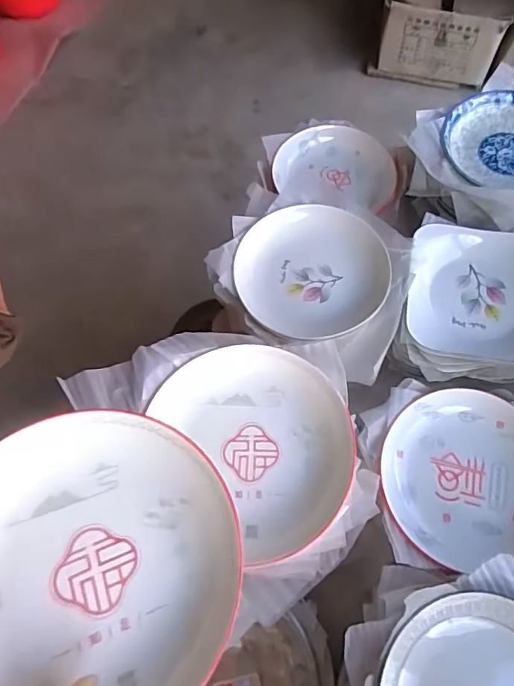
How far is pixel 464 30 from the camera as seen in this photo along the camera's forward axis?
1503 mm

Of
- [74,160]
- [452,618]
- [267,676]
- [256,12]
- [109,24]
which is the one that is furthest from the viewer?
[256,12]

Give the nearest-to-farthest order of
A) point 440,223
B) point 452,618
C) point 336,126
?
point 452,618, point 440,223, point 336,126

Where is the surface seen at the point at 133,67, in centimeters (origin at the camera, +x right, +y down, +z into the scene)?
(-45.9, -104.2, 184.0)

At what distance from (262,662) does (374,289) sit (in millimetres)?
445

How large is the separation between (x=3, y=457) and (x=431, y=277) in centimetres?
50.4

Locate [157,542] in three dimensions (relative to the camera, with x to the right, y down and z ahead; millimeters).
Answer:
(-70, 143, 381)

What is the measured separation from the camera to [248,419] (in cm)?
52.5

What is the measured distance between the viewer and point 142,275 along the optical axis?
136.9 centimetres

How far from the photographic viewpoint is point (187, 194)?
5.100 ft

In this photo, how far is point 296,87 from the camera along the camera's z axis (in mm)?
1734

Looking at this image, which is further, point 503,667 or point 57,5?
point 57,5

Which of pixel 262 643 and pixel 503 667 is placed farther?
pixel 262 643

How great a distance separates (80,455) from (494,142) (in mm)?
715

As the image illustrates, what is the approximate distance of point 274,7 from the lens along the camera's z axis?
6.907ft

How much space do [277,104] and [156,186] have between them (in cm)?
54.5

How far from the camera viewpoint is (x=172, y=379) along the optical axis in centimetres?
51.4

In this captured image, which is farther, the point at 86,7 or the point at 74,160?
the point at 86,7

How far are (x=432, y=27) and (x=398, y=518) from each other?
5.314 feet

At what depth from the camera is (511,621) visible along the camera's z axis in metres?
0.480

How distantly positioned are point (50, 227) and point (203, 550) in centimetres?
134.2

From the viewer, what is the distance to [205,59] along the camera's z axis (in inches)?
71.67

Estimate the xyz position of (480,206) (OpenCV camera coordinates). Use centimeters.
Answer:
(31.0, -18.9, 65.1)
